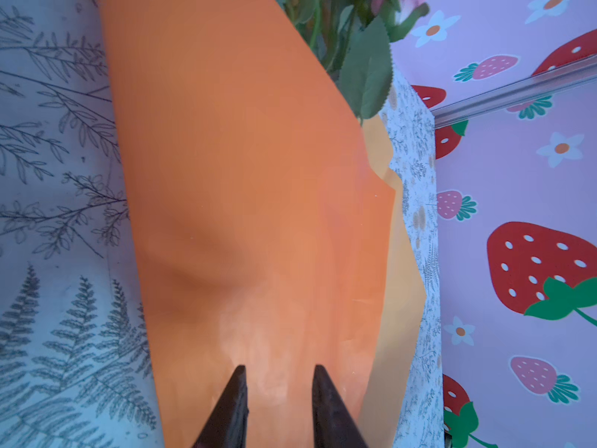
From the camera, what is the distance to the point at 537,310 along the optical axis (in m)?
0.529

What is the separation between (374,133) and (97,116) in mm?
303

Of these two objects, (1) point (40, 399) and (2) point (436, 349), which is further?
(2) point (436, 349)

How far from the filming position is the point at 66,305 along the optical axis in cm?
10.0

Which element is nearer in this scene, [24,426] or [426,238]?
[24,426]

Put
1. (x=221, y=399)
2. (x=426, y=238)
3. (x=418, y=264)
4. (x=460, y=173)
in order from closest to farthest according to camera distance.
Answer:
(x=221, y=399) → (x=418, y=264) → (x=426, y=238) → (x=460, y=173)

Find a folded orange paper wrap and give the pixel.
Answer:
[244,195]

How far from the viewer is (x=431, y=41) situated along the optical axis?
1.413ft

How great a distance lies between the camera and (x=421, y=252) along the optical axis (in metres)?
0.493

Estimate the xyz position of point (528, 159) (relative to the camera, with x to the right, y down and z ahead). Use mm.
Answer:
(473, -122, 558)

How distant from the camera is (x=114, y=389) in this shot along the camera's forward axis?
0.364ft

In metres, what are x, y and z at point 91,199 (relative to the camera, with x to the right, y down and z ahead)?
(-0.096, -0.010, 0.110)

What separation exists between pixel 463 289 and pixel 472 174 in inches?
9.91

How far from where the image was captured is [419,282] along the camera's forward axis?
0.473m

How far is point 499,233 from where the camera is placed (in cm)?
57.7

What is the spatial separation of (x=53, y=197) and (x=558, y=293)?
74.3 cm

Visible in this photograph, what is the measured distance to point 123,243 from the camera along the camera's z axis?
0.118 metres

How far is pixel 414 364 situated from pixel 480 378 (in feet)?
0.892
